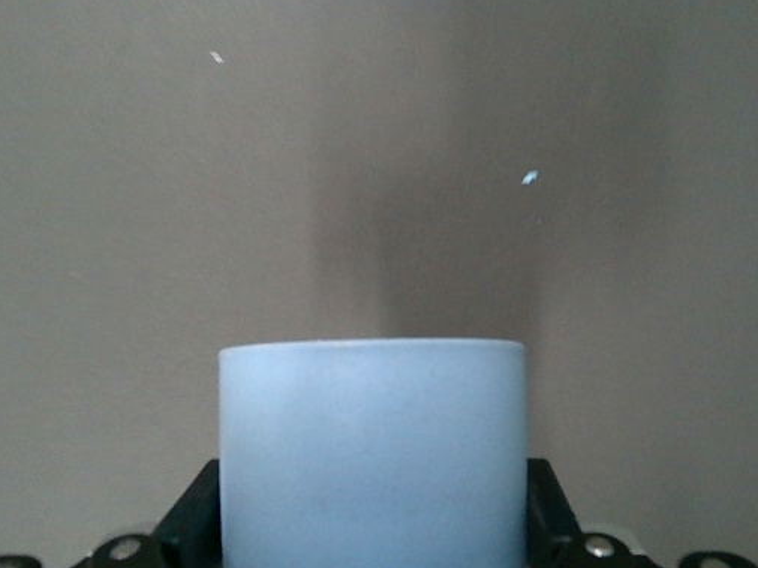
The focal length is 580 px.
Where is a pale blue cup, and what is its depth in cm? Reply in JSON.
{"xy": [376, 453], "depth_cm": 10.7}
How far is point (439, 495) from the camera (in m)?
0.11
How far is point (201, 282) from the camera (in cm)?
25.5
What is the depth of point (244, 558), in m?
0.12
